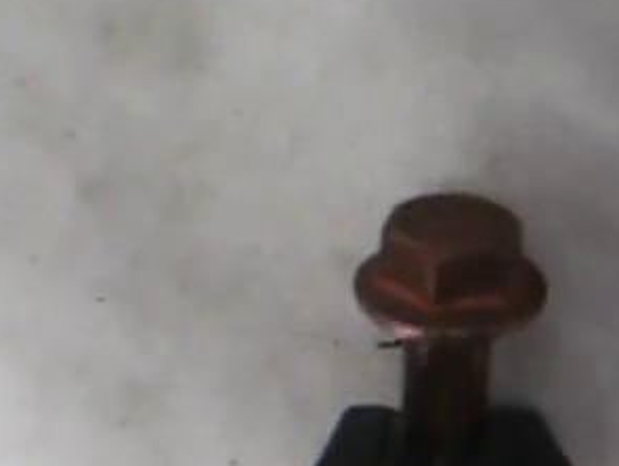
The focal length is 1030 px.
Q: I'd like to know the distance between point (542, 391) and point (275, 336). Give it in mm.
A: Approx. 36mm
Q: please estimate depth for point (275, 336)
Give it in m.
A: Approx. 0.137m
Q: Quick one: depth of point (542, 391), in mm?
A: Approx. 121mm
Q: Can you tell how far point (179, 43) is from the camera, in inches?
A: Approx. 5.2in
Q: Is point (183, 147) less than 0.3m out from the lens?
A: Yes
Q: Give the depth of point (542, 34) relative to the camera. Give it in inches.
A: Approx. 4.3in
